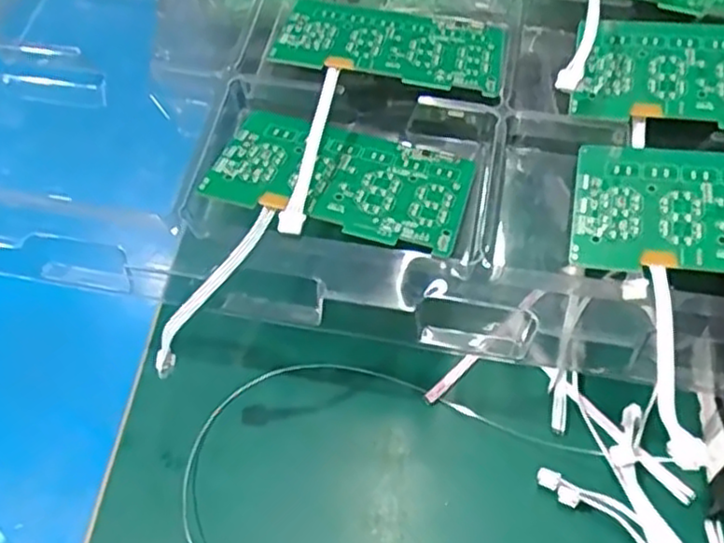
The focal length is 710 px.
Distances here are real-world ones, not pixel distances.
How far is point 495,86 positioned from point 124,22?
0.836ft

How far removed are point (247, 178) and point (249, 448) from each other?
0.145 m

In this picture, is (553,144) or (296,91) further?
(296,91)

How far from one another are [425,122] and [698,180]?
14.7 centimetres

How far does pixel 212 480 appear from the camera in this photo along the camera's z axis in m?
0.376

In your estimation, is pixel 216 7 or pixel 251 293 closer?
pixel 251 293

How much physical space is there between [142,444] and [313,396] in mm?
97

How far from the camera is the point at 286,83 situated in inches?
17.49

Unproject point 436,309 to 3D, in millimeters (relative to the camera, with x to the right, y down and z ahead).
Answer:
(35, 18, 340)

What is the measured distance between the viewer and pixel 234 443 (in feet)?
1.271

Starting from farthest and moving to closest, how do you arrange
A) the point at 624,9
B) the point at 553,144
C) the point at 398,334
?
the point at 624,9, the point at 553,144, the point at 398,334

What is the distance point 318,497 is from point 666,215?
0.230m

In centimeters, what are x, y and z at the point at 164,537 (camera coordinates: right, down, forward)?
(-10.1, 13.6, 36.3)

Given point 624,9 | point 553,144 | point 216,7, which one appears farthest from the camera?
point 216,7

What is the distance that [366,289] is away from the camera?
0.334 meters

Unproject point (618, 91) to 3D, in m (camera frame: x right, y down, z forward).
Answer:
(0.145, -0.102, 0.403)

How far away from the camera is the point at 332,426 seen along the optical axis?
15.45 inches

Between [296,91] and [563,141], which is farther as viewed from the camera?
[296,91]

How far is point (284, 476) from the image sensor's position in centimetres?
38.1

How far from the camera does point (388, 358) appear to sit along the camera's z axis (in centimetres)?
42.6

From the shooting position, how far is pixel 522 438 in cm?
38.5

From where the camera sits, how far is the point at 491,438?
1.267 feet

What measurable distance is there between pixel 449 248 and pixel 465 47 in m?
0.149
